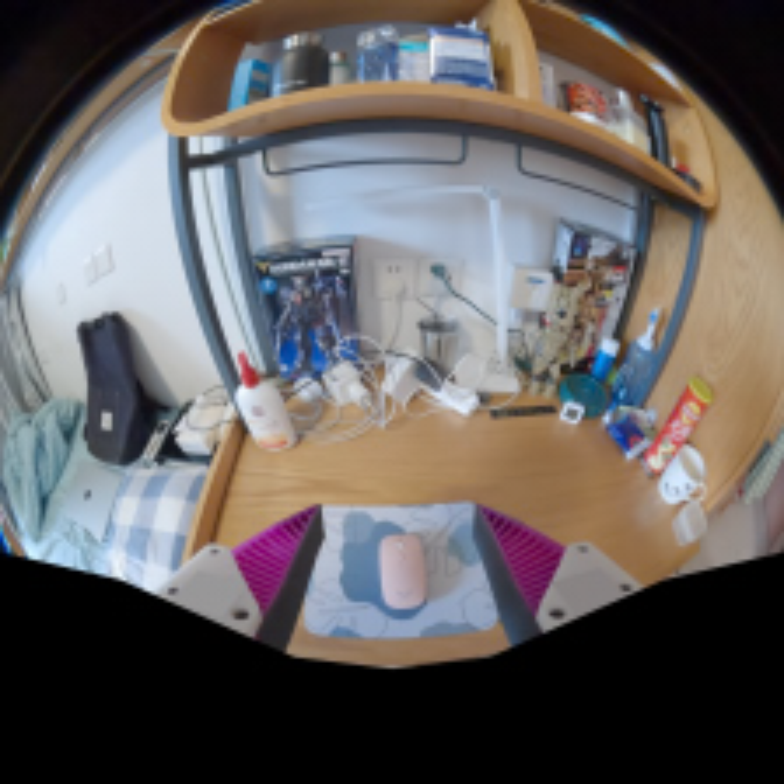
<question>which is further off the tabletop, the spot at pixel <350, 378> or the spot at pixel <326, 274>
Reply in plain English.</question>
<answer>The spot at pixel <326, 274> is higher.</answer>
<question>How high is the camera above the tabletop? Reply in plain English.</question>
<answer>The camera is at 44.6 cm.</answer>
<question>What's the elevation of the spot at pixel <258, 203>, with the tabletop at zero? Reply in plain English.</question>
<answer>It's 41.1 cm up.</answer>
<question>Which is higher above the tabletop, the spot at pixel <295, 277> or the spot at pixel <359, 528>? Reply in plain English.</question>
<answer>It's the spot at pixel <295, 277>.</answer>
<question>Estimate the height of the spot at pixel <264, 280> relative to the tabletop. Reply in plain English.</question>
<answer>Its height is 26.3 cm.</answer>
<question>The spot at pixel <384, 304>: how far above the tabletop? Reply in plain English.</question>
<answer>Its height is 15.3 cm.</answer>
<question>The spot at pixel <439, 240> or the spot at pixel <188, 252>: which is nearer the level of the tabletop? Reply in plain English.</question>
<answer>The spot at pixel <439, 240> is lower.</answer>
